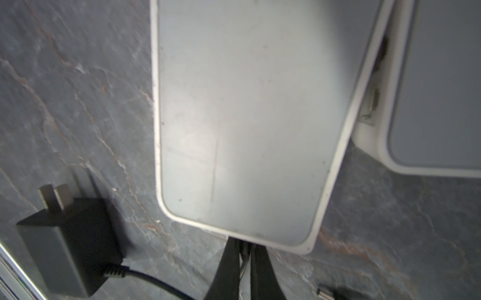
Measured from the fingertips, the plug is 3.8 in away.
